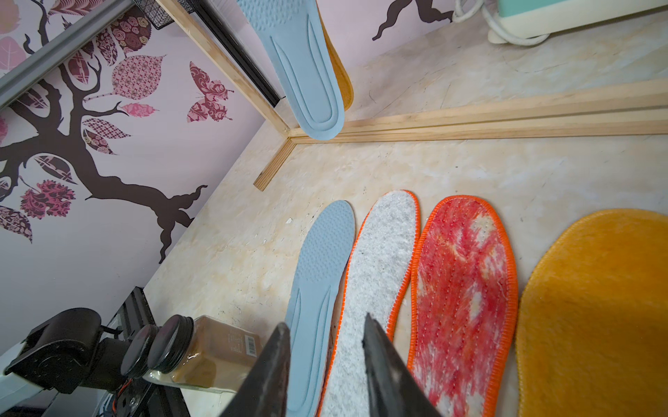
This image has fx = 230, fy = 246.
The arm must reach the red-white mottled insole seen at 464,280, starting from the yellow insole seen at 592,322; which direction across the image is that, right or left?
left

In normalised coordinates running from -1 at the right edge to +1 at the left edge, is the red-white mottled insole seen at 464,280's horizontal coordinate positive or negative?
negative

